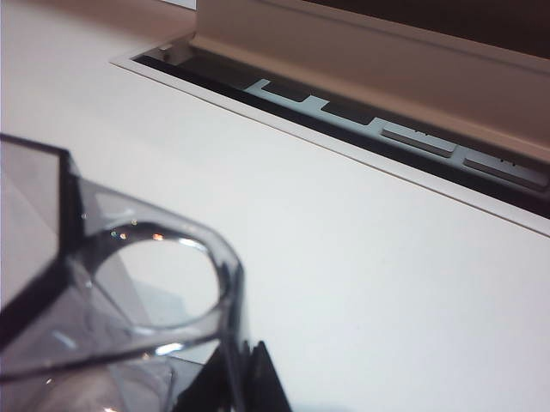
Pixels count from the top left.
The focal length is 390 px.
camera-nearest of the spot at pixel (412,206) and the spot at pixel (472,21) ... spot at pixel (412,206)
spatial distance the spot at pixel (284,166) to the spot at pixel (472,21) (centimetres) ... 18.4
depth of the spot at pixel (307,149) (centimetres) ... 27.5
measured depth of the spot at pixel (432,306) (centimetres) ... 18.4
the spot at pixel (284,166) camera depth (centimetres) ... 26.0
